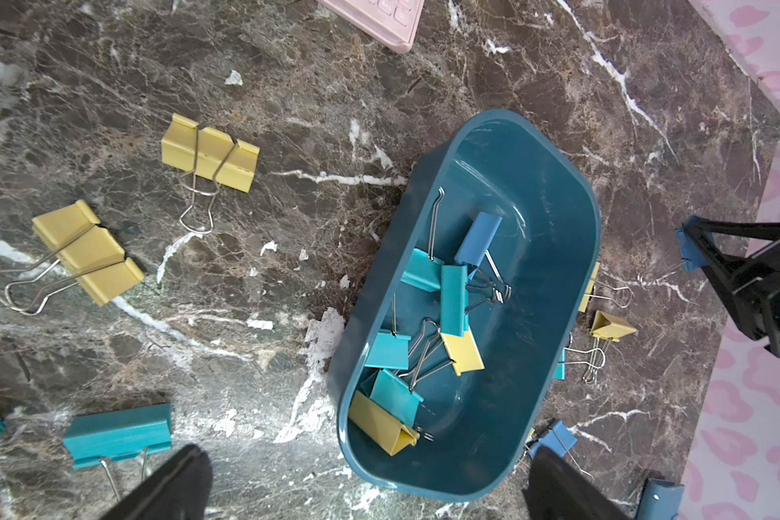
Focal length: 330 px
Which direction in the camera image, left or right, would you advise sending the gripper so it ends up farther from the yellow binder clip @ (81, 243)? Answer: right
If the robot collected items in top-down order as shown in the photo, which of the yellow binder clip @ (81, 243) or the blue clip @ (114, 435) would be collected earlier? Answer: the yellow binder clip
